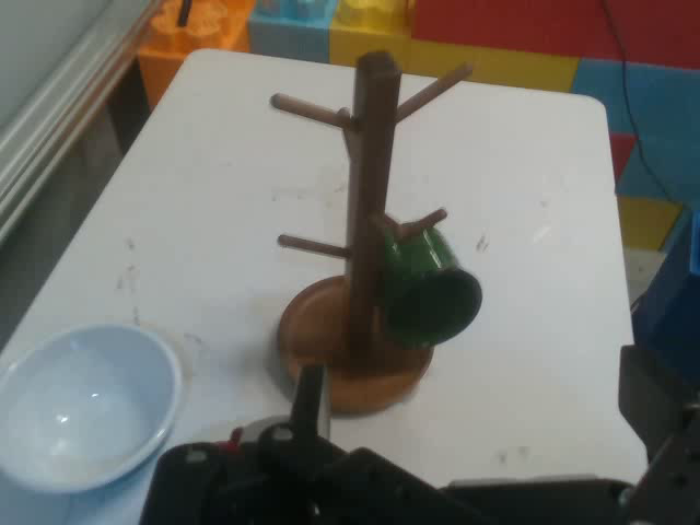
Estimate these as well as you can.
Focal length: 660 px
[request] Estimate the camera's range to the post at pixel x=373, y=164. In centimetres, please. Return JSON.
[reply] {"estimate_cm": 44.2}
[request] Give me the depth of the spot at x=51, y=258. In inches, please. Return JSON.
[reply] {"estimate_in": 37.6}
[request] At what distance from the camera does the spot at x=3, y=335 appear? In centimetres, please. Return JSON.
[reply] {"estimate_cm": 87.6}
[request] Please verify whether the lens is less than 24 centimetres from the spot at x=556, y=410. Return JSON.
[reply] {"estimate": false}
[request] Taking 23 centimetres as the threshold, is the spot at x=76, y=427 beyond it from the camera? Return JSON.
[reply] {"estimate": true}
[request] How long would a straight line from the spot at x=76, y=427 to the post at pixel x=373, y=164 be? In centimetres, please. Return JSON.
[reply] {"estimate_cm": 33.2}
